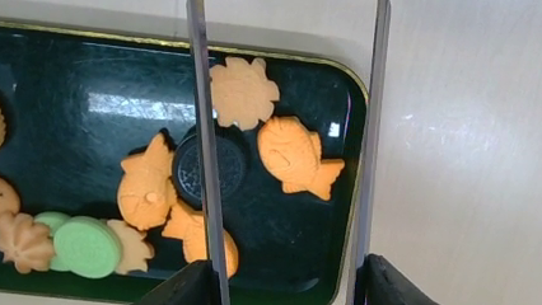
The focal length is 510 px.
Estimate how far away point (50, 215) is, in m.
0.328
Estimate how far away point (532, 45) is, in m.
0.289
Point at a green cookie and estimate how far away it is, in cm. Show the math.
Pixel: (88, 245)
Edge pixels: (64, 224), (112, 271)
Size in pixels = sqrt((112 - 64)**2 + (271 - 224)**2) = 67 px
Real size ~ 4.3 cm
Distance = focal length * real size / size in pixels = 510 * 4.3 / 67 = 32.7 cm
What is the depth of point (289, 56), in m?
0.273
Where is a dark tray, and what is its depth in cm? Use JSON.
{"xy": [84, 98], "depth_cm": 29.9}
